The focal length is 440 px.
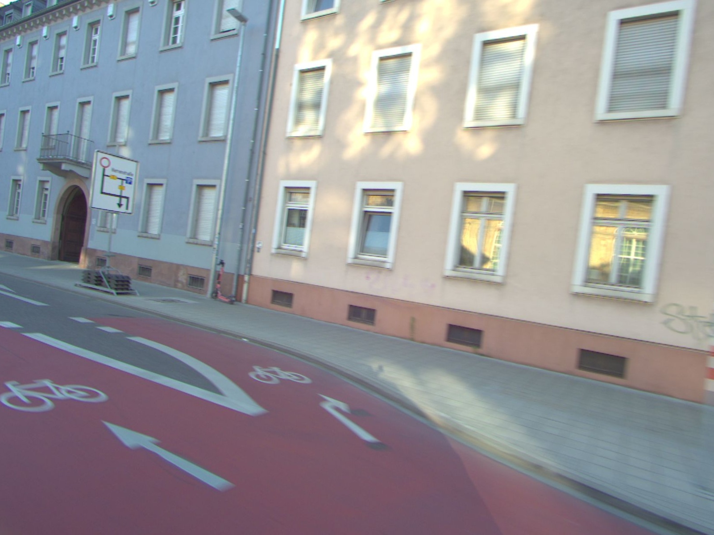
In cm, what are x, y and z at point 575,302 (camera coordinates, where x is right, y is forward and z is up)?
(444, 879, -67)

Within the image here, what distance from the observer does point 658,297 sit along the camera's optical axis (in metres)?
8.01

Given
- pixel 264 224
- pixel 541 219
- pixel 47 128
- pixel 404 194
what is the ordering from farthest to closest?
pixel 47 128 > pixel 264 224 > pixel 404 194 > pixel 541 219

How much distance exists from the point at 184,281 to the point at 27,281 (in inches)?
169

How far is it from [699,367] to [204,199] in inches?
567

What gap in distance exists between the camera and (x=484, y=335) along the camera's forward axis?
31.7 feet

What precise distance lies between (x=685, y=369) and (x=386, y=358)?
5356 millimetres

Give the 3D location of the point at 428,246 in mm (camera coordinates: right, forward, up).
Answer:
(1732, 10659, 478)

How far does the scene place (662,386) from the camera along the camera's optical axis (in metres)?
7.82

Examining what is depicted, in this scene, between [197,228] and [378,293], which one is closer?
[378,293]

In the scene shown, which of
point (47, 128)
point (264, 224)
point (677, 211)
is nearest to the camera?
point (677, 211)

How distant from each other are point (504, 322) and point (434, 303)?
170cm

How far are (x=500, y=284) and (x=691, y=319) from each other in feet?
11.4

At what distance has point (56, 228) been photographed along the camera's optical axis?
67.6ft

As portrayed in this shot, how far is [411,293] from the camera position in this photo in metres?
10.8

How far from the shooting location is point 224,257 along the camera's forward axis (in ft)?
47.5

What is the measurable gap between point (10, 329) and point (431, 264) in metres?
8.02

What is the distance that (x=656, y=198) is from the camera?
323 inches

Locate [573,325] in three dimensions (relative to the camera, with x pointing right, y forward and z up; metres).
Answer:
(4.38, 8.77, -1.13)

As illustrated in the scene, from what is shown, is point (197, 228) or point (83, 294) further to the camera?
point (197, 228)

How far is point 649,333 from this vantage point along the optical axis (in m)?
8.06

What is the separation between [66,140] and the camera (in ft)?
60.7

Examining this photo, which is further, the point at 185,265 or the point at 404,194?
the point at 185,265
